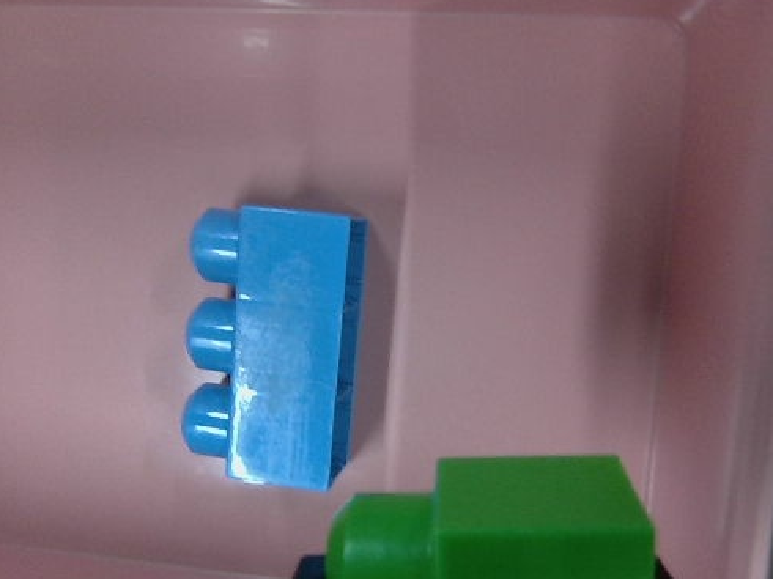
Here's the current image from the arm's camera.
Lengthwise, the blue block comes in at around 3.7 inches.
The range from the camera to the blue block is 9.9 inches.
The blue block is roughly 2.3 inches across.
